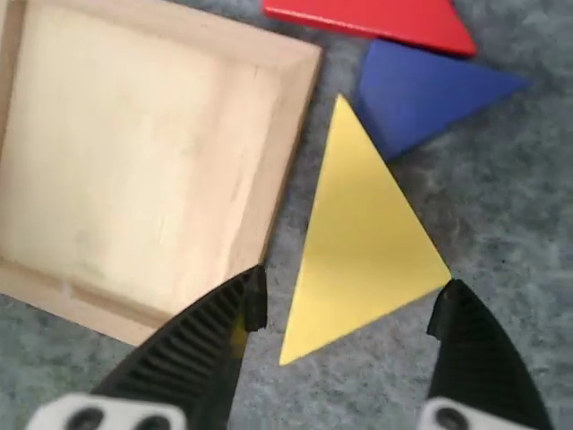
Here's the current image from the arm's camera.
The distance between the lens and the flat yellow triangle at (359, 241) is 12.7 centimeters.
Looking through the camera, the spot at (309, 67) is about 13.5 centimeters away.
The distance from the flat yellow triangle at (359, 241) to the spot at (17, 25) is 15.6 centimeters.
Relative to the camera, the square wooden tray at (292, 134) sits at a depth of 14.1 centimeters.
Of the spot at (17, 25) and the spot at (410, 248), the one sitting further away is the spot at (17, 25).
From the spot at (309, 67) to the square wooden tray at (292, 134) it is 2.3 centimeters.
